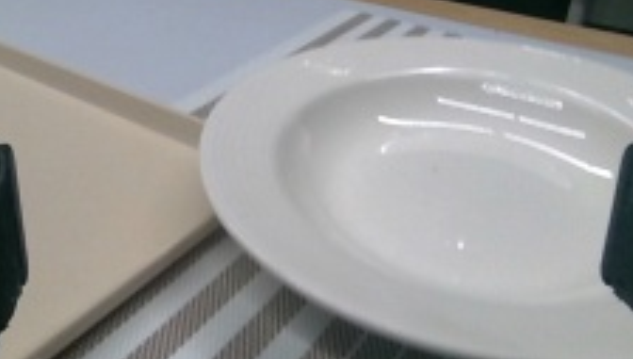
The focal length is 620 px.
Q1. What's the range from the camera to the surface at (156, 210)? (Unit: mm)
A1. Roughly 254 millimeters.

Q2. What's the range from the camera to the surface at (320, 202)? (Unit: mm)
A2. Roughly 247 millimeters.

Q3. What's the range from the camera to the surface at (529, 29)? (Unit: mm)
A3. Roughly 489 millimeters.

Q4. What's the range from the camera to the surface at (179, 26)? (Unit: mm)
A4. Roughly 434 millimeters.

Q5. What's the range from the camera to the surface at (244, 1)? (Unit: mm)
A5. Roughly 485 millimeters.

